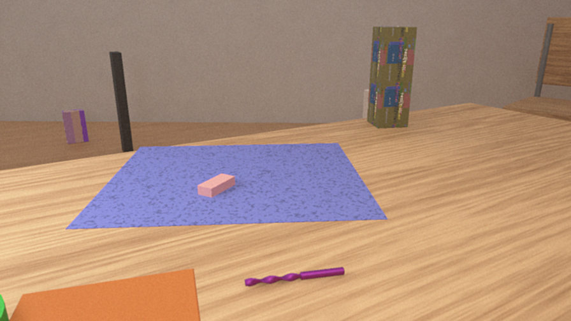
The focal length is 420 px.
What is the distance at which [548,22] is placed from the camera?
6.741 ft

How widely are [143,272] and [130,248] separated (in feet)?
0.169

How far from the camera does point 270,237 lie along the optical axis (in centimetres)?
44.8

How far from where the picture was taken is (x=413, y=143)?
78.8 cm

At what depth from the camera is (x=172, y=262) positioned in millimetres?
403

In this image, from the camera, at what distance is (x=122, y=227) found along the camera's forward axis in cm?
47.1

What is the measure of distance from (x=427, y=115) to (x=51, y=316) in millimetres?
949

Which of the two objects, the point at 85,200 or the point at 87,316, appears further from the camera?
the point at 85,200

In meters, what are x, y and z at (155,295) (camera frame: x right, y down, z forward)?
(-0.072, 0.074, 0.230)

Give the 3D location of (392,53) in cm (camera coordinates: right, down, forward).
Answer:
(21.9, -21.9, 85.0)

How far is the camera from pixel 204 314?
1.087 feet

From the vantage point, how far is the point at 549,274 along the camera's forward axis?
0.384 meters

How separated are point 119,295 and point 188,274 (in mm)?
39

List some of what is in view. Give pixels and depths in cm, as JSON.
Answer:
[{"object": "block", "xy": [216, 185], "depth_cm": 55.4}, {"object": "box", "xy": [391, 76], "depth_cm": 86.5}]

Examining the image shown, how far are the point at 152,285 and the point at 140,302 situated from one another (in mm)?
15

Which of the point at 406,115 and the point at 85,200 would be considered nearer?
the point at 85,200

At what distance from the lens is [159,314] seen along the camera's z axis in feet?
0.705

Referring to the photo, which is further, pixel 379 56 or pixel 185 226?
pixel 379 56
